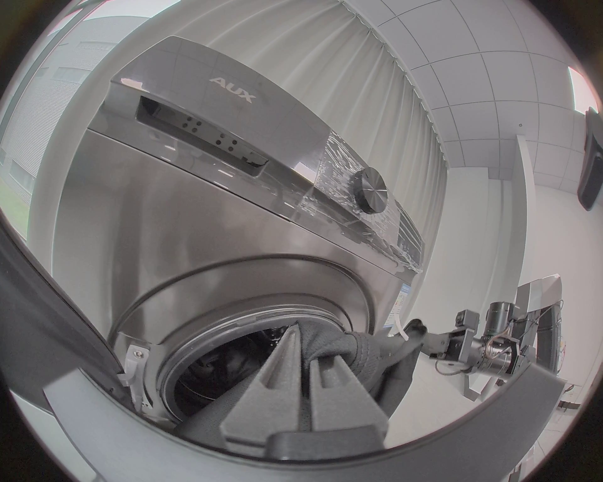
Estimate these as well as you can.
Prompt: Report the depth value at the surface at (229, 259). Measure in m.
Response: 0.135 meters

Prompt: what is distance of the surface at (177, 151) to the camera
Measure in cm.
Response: 9.5 centimeters

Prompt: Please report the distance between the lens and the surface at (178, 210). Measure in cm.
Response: 10.6 centimeters

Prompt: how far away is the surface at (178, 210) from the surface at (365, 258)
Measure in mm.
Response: 223 millimeters

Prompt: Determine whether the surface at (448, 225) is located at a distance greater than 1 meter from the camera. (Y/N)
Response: Y

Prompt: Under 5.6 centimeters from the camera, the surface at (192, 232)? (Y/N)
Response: N

